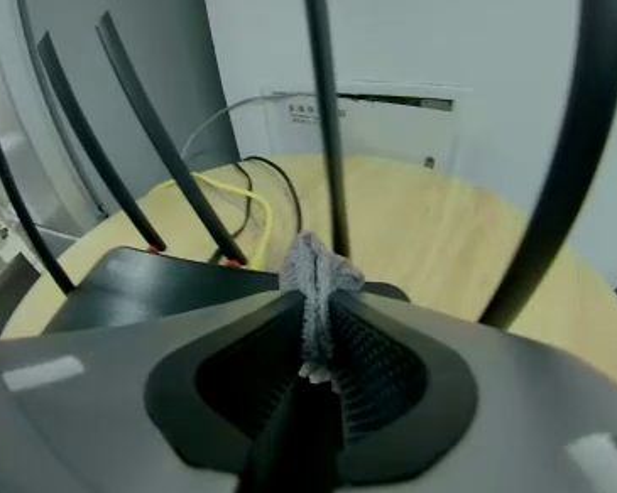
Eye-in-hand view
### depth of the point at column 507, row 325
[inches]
3.0 inches

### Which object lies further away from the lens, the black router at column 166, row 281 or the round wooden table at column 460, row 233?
the round wooden table

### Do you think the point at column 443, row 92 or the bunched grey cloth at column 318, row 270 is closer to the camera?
the bunched grey cloth at column 318, row 270

